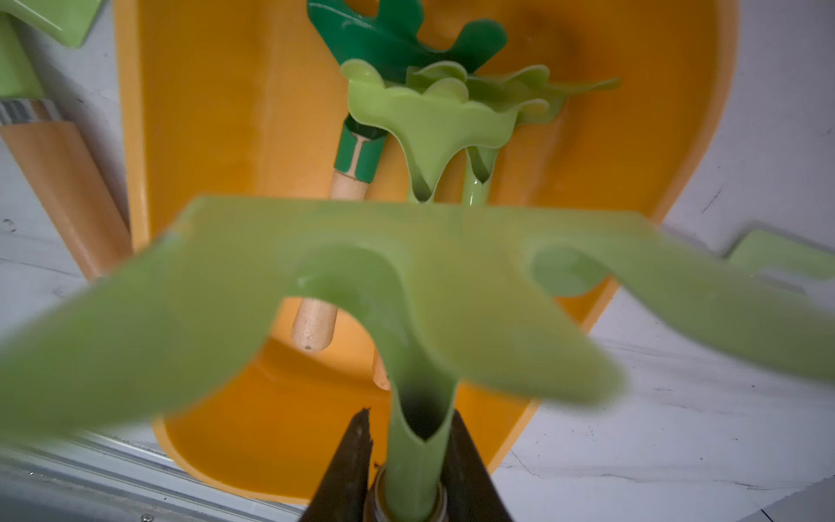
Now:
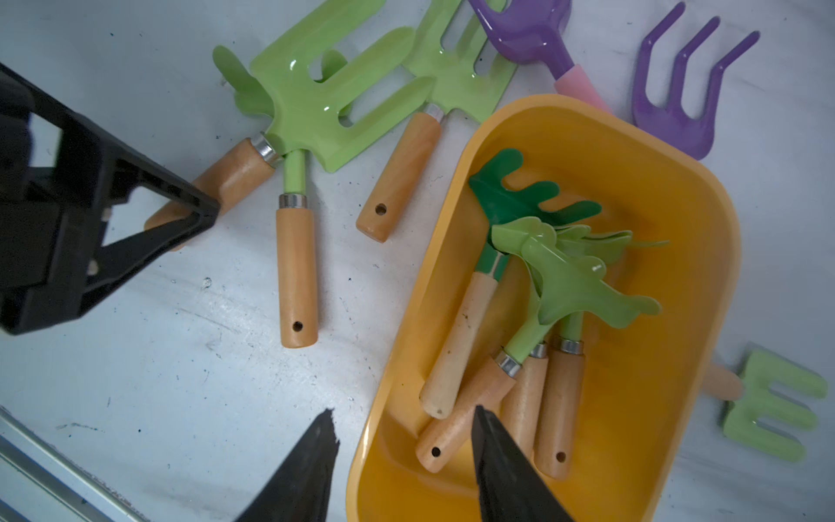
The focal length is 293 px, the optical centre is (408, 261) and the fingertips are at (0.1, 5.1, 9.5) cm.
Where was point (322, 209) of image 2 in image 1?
[88, 109]
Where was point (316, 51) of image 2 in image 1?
out of view
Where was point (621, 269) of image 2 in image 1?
[561, 125]
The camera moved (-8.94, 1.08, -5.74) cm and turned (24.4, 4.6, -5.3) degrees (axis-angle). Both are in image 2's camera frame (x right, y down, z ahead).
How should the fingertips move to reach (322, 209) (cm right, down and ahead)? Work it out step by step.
Match in image 1: (88, 109)
Lens distortion: small
Without the rotation = (88, 109) rotated by (-24.4, -4.6, 5.3) degrees = (92, 212)
Shift in x = 92 - 322 = -230 px
Pixels from centre = 92 - 408 = -316 px
Depth = (focal length * move right - pixels from centre * move ahead) / shift = (293 * (-8.94) - (-316) * (-5.74)) / (-230) = (-2619.42 - 1813.84) / (-230) = -4433.26 / (-230) = 19.3 cm
Right of the camera ~ -5.6 cm
Down from the camera ~ -3.2 cm
From the fingertips = (right, down, depth) - fingertips = (-5.6, -3.2, 19.3) - (0.1, 5.1, 9.5) = (-5.7, -8.3, 9.8) cm
Between the fingers? no
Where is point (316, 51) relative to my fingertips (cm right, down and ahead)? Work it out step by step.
Match in image 1: out of view, so can't triangulate
Depth ~ 17.6 cm
Right of the camera ~ -5.5 cm
Down from the camera ~ -11.8 cm
From the fingertips = (right, down, depth) - fingertips = (-5.5, -11.8, 17.6) - (0.1, 5.1, 9.5) = (-5.6, -16.9, 8.1) cm
Between the fingers? no
